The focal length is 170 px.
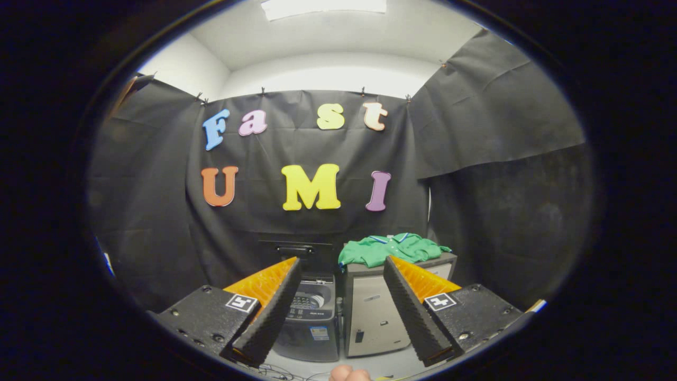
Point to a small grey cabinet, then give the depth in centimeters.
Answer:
(375, 312), 45.4 centimeters

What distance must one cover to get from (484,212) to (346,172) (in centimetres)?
86.0

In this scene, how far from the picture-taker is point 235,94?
3.085 ft

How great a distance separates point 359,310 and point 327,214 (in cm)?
71.0

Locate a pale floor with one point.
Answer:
[370, 365]

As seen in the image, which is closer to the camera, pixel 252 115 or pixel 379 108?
pixel 252 115

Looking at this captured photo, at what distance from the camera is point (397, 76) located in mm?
1166

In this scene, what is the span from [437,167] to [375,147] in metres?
0.446

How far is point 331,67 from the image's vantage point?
108.7 centimetres

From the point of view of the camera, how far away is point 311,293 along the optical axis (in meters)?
0.743

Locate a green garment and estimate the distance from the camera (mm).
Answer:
[394, 247], 607 mm

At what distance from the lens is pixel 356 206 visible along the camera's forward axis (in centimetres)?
109.3

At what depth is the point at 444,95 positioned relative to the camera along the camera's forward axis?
0.680m

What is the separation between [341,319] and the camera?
0.499 metres

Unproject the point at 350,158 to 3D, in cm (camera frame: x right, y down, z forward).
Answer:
(4.5, -25.6, 108.7)

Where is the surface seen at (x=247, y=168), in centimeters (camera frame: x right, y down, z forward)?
(-63.8, -18.5, 99.3)

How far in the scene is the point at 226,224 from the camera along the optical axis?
970 millimetres

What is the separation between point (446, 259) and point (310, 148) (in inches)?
39.56

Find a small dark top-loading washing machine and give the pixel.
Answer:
(309, 323)
